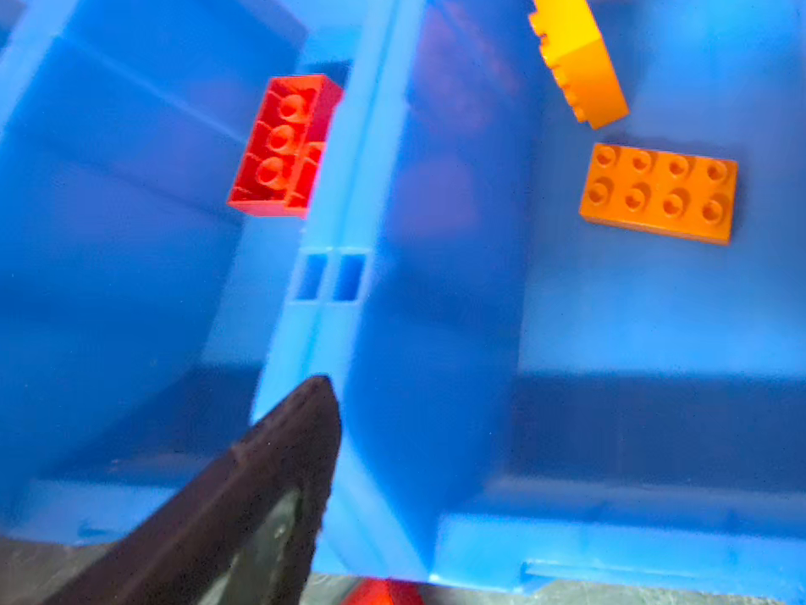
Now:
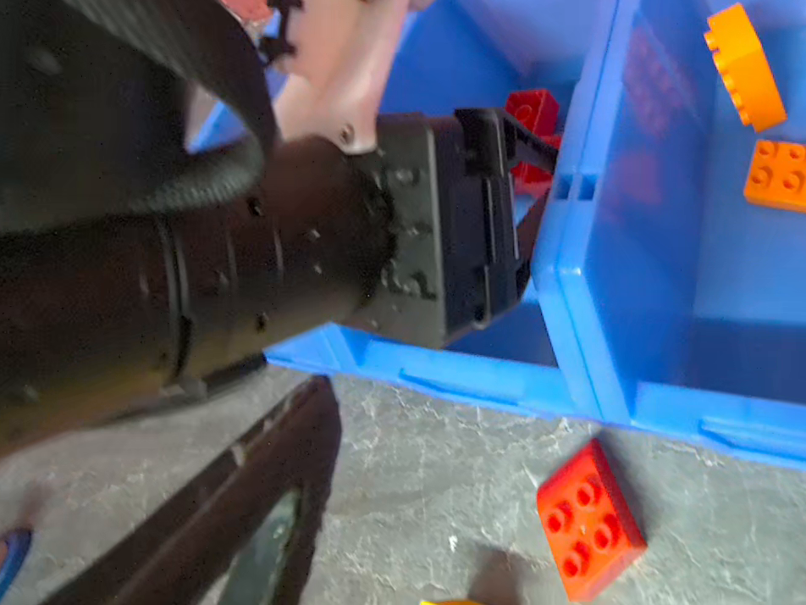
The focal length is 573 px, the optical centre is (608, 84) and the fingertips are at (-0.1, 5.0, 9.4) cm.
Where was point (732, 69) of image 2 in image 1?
[564, 63]
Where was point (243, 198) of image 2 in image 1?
out of view
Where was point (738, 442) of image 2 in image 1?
[574, 576]
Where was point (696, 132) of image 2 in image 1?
[520, 134]
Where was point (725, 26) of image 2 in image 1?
[554, 7]
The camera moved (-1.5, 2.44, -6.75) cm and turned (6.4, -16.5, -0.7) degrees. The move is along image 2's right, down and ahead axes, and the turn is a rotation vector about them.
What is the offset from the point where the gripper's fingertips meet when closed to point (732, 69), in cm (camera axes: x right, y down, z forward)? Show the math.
In image 1: (564, 63)
Lens distortion: small
With the camera's turn undone = (564, 63) rotated by (-6.4, 16.5, 0.7) degrees = (731, 128)
Disparity in y = 128 - 69 = 59 px
Pixels from centre = 128 - 84 = 44 px
Depth = (focal length * move down - pixels from centre * move ahead) / disparity = (573 * 2.44 - 44 * (-6.75)) / 59 = (1398.12 - (-297)) / 59 = 1695.12 / 59 = 28.7 cm
Right of the camera = (x - centre x) * depth / focal length = (732 - 608) * 28.7 / 573 = 6.2 cm
Down from the camera = (y - centre y) * depth / focal length = (69 - 84) * 28.7 / 573 = -0.8 cm
Offset = (right, down, depth) - fingertips = (6.2, -0.8, 28.7) - (-0.1, 5.0, 9.4) = (6.3, -5.8, 19.3) cm
Would closing now pinch that exact spot? no
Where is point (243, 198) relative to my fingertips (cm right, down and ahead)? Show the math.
In image 1: out of view, so can't triangulate
Depth by eye ≈ 14.9 cm
Right of the camera ≈ -9.5 cm
Down from the camera ≈ 2.8 cm
Offset = (right, down, depth) - fingertips = (-9.5, 2.8, 14.9) - (-0.1, 5.0, 9.4) = (-9.4, -2.2, 5.5) cm
Would closing now pinch that exact spot? no
